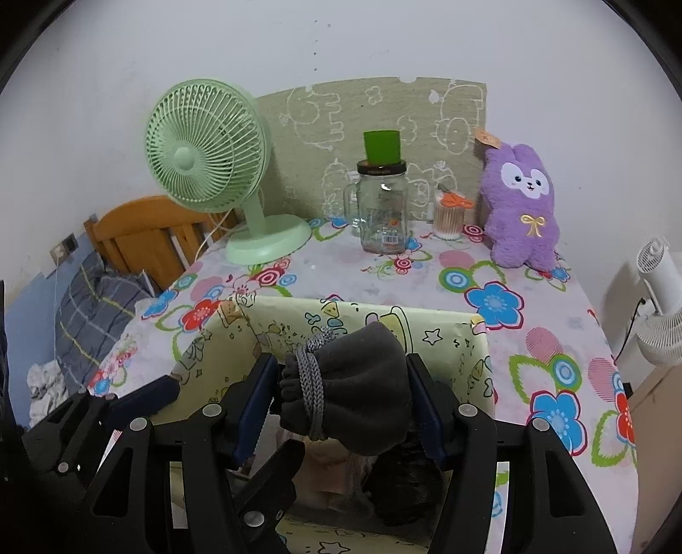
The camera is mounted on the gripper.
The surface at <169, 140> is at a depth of 26.3 cm.
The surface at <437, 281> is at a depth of 33.9 cm.
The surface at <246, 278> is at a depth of 40.2 cm.
